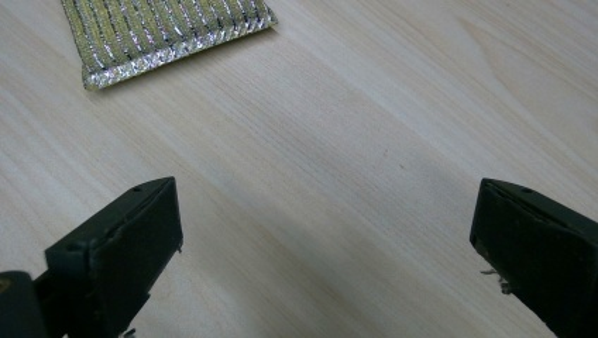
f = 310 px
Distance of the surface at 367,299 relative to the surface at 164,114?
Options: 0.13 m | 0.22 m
0.13 m
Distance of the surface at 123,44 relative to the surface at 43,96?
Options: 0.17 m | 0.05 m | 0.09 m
0.05 m
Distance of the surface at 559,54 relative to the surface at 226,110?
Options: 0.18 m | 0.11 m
0.18 m
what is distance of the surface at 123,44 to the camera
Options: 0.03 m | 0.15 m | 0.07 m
0.15 m
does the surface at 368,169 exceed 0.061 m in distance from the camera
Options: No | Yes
Yes
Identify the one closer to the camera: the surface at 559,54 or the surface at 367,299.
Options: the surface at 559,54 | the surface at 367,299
the surface at 367,299
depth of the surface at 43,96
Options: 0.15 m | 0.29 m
0.15 m
